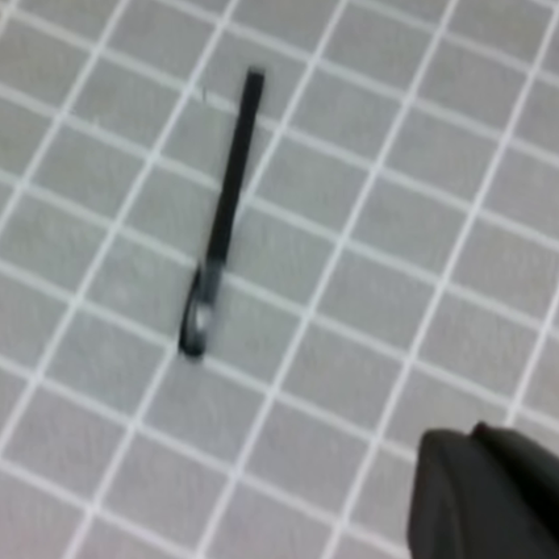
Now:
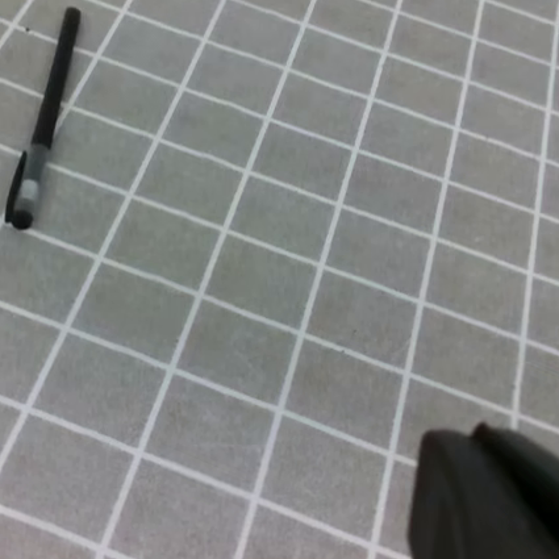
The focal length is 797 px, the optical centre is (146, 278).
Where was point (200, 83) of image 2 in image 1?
[398, 162]
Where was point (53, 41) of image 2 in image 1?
[232, 110]
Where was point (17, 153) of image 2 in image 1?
[191, 262]
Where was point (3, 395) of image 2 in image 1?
[174, 543]
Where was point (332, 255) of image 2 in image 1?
[529, 393]
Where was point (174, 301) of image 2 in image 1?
[348, 447]
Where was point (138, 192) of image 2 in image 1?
[318, 309]
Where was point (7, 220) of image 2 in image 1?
[179, 346]
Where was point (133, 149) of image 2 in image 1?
[315, 254]
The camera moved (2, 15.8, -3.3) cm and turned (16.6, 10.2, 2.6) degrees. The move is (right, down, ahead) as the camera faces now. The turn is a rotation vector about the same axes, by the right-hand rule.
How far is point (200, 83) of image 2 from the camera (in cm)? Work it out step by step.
Same point in image 1: (398, 162)
Lens distortion: small
Without the rotation = (398, 162) rotated by (-16.6, -10.2, -2.6) degrees = (248, 387)
Shift in y = 387 - 83 = 304 px
Pixels from centre = 387 - 278 = 109 px
Depth = (focal length · move down - pixels from centre · move ahead) / shift = (797 · 15.8 - 109 · (-3.3)) / 304 = (12592.6 - (-359.7)) / 304 = 12952.3 / 304 = 42.6 cm
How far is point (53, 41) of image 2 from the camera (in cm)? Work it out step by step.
Same point in image 1: (232, 110)
Lens distortion: small
Without the rotation = (232, 110) rotated by (-16.6, -10.2, -2.6) degrees = (86, 344)
Shift in y = 344 - 41 = 303 px
Pixels from centre = 344 - 278 = 66 px
Depth = (focal length · move down - pixels from centre · move ahead) / shift = (797 · 15.8 - 66 · (-3.3)) / 303 = (12592.6 - (-217.8)) / 303 = 12810.4 / 303 = 42.3 cm
